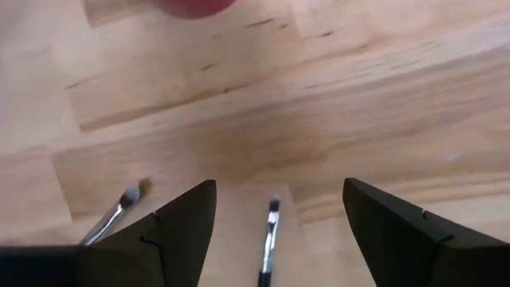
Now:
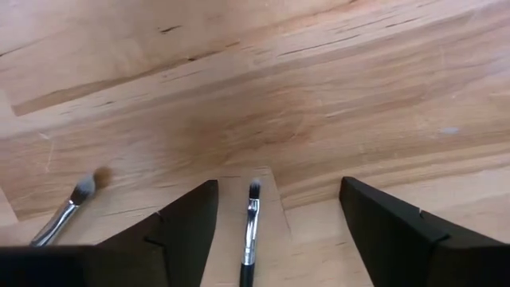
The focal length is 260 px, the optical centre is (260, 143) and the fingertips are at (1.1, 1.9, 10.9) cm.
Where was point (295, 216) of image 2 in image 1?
[311, 230]
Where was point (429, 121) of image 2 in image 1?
[432, 149]
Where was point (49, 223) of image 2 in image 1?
[98, 225]
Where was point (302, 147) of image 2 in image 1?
[318, 169]
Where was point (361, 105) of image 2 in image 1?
[368, 133]
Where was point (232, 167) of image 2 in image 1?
[256, 183]
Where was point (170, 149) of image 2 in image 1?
[204, 165]
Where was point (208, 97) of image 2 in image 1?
[238, 123]
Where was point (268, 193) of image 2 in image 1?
[287, 207]
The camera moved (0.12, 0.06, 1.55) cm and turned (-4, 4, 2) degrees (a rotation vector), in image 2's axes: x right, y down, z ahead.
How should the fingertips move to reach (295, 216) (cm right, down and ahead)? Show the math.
Same point in image 1: (311, 230)
Lens distortion: small
Corrected for the turn = (311, 230) rotated by (4, -4, -2) degrees = (294, 208)
Parallax in y = 208 − 216 = -8 px, too small to triangulate
Depth ≈ 10.2 cm
Right of the camera = (x − centre x) × depth / focal length = (295 − 260) × 10.2 / 260 = 1.4 cm
Down from the camera = (y − centre y) × depth / focal length = (216 − 143) × 10.2 / 260 = 2.9 cm
Offset = (right, down, depth) − fingertips = (1.4, 2.9, 10.2) − (1.1, 1.9, 10.9) = (0.3, 1.0, -0.7) cm
Is that point where the fingertips would close? yes
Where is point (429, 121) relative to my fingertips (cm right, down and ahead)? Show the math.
Same point in image 1: (432, 149)
Lens distortion: small
Corrected for the turn = (432, 149) rotated by (4, -4, -2) degrees = (407, 126)
Parallax in x = 407 − 429 = -22 px
Pixels from centre = 407 − 260 = 147 px
Depth = (focal length × move right − pixels from centre × move ahead) / parallax = (260 × 0.12 − 147 × 1.55) / (-22) = (31.2 − 227.85) / (-22) = -196.65 / (-22) = 8.9 cm
Right of the camera = (x − centre x) × depth / focal length = (429 − 260) × 8.9 / 260 = 5.8 cm
Down from the camera = (y − centre y) × depth / focal length = (121 − 143) × 8.9 / 260 = -0.8 cm
Offset = (right, down, depth) − fingertips = (5.8, -0.8, 8.9) − (1.1, 1.9, 10.9) = (4.7, -2.7, -2.0) cm
Is that point where the fingertips would close? no
